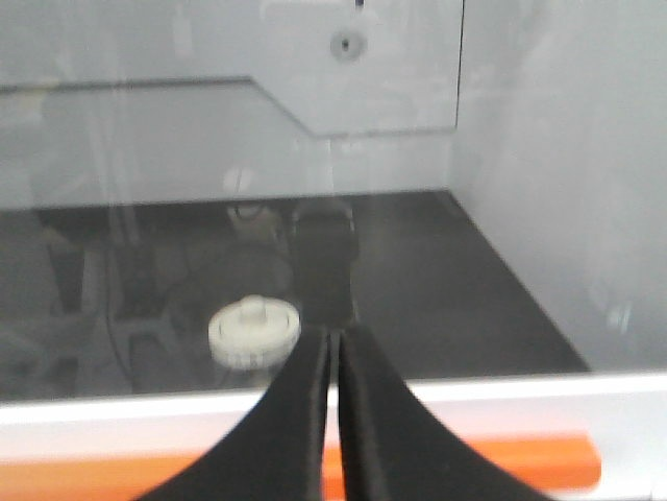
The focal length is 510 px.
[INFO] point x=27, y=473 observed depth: 12.1 in
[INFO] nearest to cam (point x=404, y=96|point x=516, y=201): point x=516, y=201
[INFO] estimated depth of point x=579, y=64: 23.4 in
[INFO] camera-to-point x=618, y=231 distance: 19.0 in
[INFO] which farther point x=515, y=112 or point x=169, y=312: point x=515, y=112
